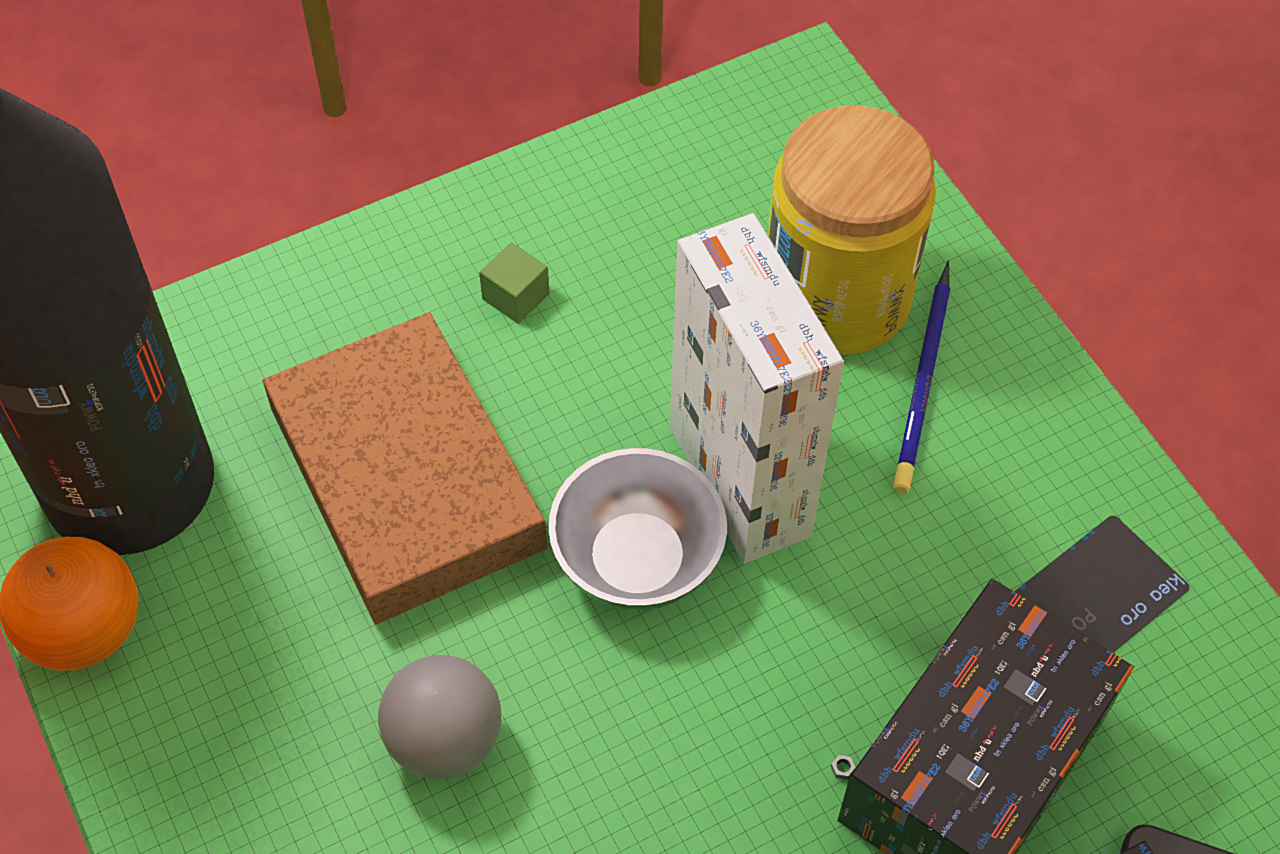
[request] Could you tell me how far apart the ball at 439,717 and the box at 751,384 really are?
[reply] 203 millimetres
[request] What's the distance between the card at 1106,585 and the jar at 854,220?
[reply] 222 millimetres
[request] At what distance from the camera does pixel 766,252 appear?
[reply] 836 millimetres
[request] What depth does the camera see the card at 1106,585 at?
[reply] 931 millimetres
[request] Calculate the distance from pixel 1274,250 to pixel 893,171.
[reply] 1358 millimetres
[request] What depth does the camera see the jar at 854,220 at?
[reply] 904 millimetres
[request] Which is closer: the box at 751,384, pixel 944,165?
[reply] The box at 751,384
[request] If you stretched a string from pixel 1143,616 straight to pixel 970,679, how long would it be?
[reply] 131 millimetres
